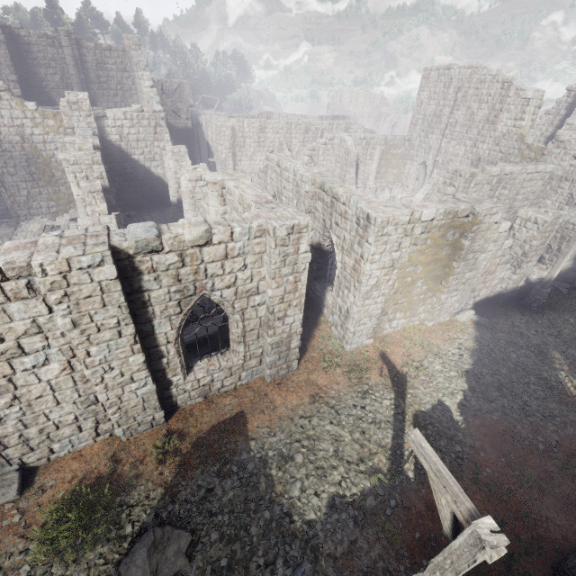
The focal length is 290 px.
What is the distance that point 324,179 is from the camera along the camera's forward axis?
493 inches

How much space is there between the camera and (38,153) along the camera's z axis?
64.0ft

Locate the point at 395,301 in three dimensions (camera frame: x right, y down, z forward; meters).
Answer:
(4.61, 0.56, 12.35)

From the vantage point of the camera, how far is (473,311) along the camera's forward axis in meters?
14.6

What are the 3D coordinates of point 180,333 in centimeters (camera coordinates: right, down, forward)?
(-310, 131, 830)

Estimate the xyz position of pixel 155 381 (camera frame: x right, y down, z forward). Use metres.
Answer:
(-4.05, 2.84, 8.78)

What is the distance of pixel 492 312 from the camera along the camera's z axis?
15297 mm

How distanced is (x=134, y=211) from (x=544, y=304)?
28.1 m

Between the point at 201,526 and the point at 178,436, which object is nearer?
the point at 201,526

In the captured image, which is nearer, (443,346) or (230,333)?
(230,333)

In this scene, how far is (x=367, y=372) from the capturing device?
11.5 metres

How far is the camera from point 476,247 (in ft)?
39.7

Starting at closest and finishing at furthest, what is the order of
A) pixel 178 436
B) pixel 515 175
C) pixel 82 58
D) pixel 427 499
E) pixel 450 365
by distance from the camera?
pixel 427 499 < pixel 178 436 < pixel 450 365 < pixel 515 175 < pixel 82 58

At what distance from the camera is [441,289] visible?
1303 centimetres

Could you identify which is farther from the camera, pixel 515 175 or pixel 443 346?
pixel 515 175

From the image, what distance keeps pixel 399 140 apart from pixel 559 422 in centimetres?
2898

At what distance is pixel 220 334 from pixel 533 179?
77.0ft

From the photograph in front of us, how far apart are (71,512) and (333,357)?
923 cm

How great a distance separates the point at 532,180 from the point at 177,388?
2557 centimetres

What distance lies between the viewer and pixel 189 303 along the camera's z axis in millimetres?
7898

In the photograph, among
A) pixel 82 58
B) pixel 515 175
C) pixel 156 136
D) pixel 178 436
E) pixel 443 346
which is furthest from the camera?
pixel 82 58

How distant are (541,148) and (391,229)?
2103 cm

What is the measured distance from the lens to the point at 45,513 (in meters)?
7.37
